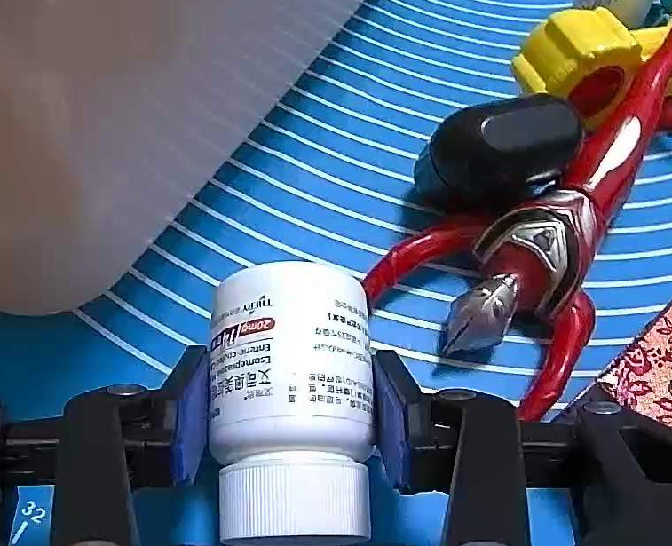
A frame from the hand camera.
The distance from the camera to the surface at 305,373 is 117 mm.
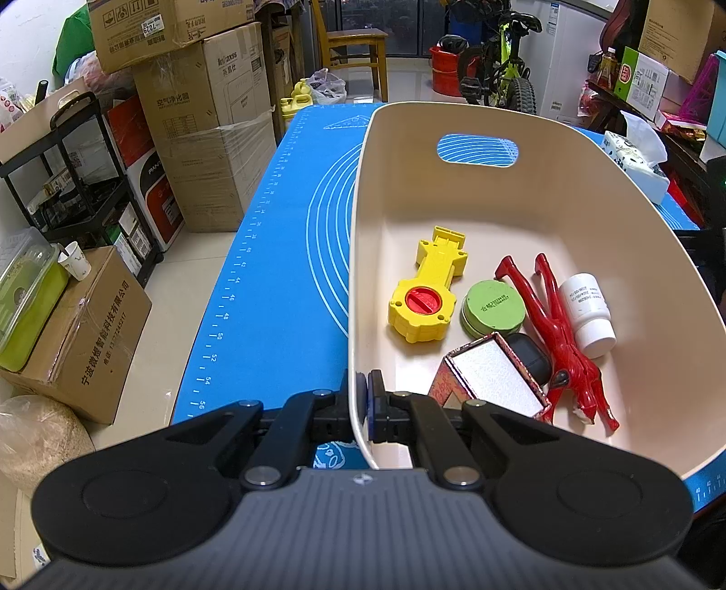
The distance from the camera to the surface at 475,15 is 965 mm.
